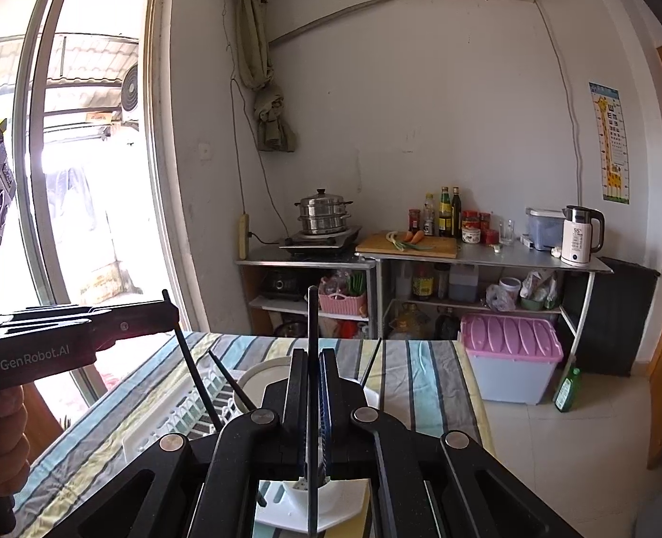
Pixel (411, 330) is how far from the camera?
Its depth is about 149.7cm.

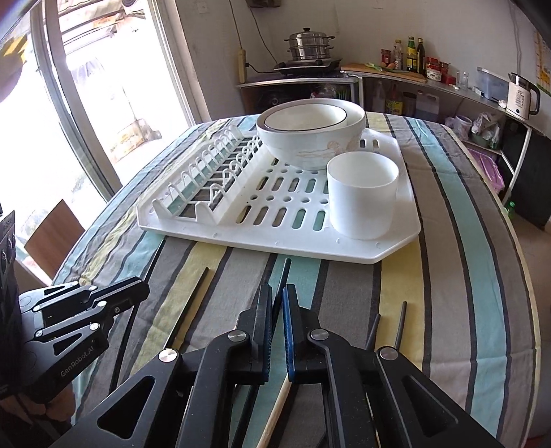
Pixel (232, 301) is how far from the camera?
Its depth is about 19.2cm.

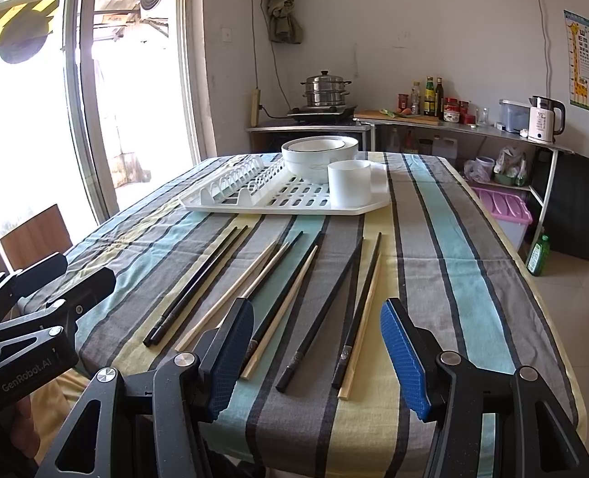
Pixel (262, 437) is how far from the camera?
Its depth is about 15.5cm.

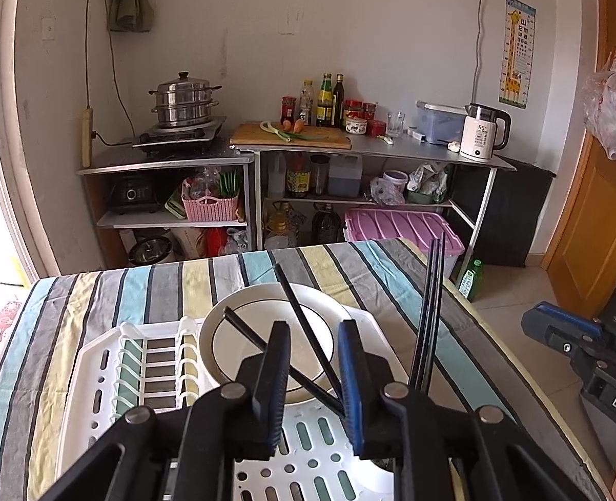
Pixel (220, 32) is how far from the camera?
Its depth is about 116.7cm.

